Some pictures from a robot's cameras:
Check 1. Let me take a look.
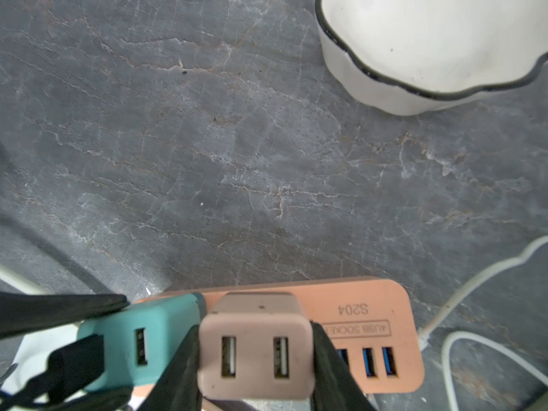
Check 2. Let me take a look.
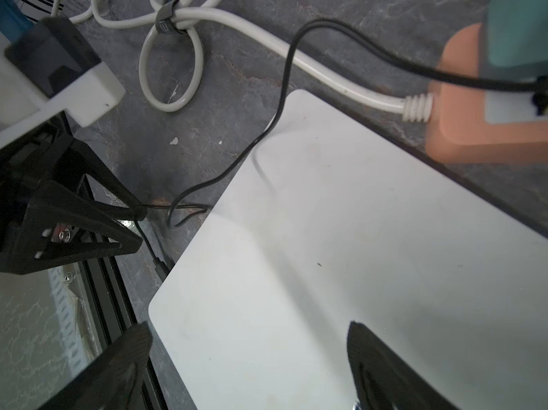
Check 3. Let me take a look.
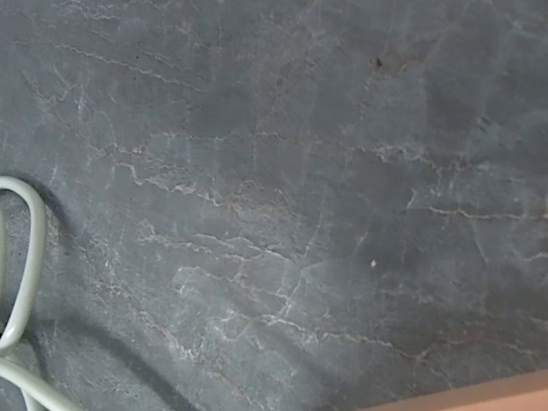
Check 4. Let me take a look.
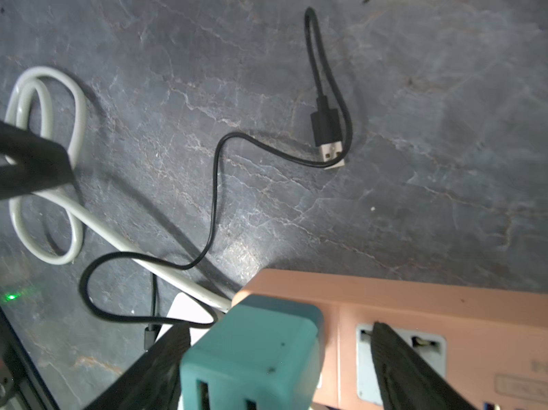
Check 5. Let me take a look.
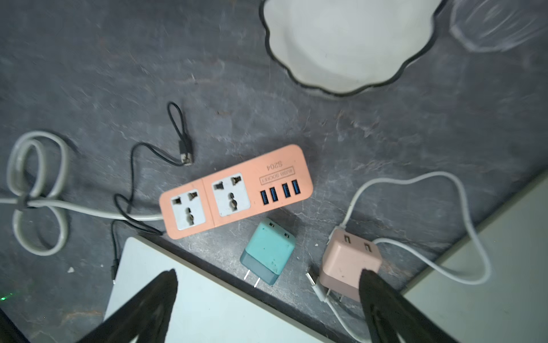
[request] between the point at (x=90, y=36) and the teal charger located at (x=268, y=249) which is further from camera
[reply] the point at (x=90, y=36)
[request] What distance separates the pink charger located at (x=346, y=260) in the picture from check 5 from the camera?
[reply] 167mm
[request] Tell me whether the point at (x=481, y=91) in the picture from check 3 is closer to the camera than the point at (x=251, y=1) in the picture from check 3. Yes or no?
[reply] yes
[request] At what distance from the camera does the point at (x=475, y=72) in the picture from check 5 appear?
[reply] 173mm
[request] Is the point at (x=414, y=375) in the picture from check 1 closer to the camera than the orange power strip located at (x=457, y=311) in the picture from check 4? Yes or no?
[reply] no
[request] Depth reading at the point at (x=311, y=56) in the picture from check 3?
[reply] 186mm
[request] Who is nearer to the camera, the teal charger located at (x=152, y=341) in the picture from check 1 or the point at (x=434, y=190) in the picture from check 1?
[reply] the teal charger located at (x=152, y=341) in the picture from check 1
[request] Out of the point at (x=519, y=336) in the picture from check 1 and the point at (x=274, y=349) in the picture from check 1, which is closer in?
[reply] the point at (x=274, y=349) in the picture from check 1
